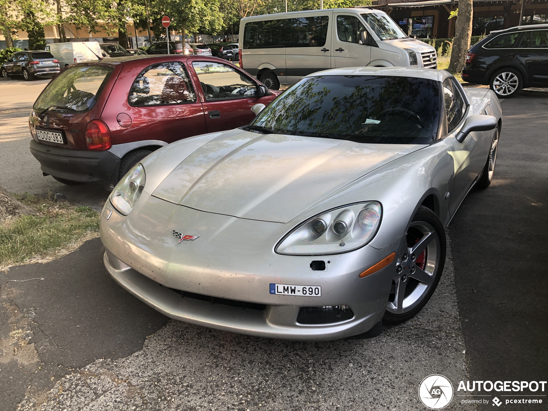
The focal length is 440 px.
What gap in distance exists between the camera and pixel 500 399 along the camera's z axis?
211 centimetres

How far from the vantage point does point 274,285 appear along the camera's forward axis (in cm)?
210

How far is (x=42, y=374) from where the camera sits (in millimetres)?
2311

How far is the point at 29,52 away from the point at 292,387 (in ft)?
90.0

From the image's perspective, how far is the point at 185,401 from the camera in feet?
6.95

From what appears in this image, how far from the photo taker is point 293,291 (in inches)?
82.2

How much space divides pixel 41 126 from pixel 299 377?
4100 millimetres

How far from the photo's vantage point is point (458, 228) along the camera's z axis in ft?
13.2

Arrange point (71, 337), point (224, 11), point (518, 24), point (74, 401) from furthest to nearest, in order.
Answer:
point (224, 11) → point (518, 24) → point (71, 337) → point (74, 401)

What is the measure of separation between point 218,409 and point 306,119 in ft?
7.55

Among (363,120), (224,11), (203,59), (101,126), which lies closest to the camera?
(363,120)

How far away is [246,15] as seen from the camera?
47875 mm

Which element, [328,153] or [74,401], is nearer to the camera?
[74,401]

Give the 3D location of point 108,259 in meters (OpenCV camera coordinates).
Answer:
(-1.07, 0.35, 2.85)

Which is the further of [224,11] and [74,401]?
[224,11]

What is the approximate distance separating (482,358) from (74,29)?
62.2 meters

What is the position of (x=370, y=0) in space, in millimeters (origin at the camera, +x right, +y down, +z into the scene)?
(9179, -19571, 42031)

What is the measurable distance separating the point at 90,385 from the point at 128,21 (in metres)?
37.2

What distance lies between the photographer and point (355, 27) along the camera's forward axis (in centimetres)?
1136

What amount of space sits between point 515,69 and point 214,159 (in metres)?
10.6

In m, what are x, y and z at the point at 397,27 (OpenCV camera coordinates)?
(3.44, -4.93, 12.23)

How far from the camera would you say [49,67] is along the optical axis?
2438 centimetres

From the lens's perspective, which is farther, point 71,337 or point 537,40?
point 537,40
